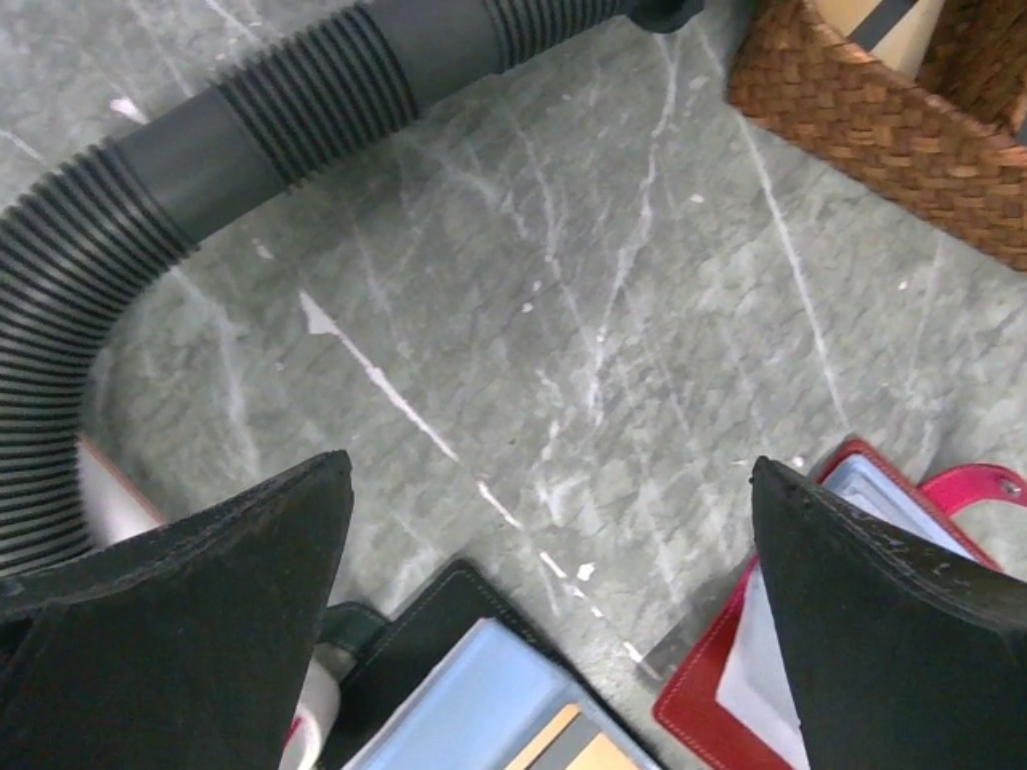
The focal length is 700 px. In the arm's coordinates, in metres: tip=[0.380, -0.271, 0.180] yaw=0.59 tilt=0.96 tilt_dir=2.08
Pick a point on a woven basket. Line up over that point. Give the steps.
Woven basket: pixel (917, 137)
Where the gripper would land: (525, 451)
Offset right in the picture ≈ 0.150 m
Offset up in the picture ≈ 0.125 m
Picture right, in the arm's axes = (cos(yaw), sin(yaw)) = (cos(0.59), sin(0.59)) = (0.831, 0.556)
Picture up, in the arm's axes = (-sin(yaw), cos(yaw)) = (-0.556, 0.831)
Move = offset right × picture right + offset up × picture up = 0.150 × (0.831, 0.556) + 0.125 × (-0.556, 0.831) = (0.055, 0.187) m
Target = tip + move = (0.380, -0.271) + (0.055, 0.187) = (0.435, -0.084) m
Distance to move = √(0.055² + 0.187²) = 0.195 m
Lined up before moving (within 0.02 m)? 0.195 ≥ 0.02, so no
